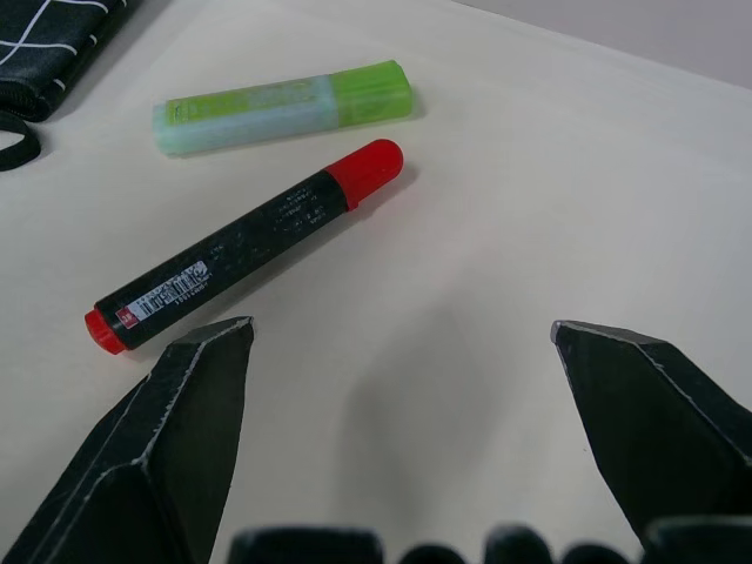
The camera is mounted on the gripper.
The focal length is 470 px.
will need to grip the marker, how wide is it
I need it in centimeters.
1.8 cm

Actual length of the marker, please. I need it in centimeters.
12.9 cm

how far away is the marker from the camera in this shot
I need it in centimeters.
16.0 cm

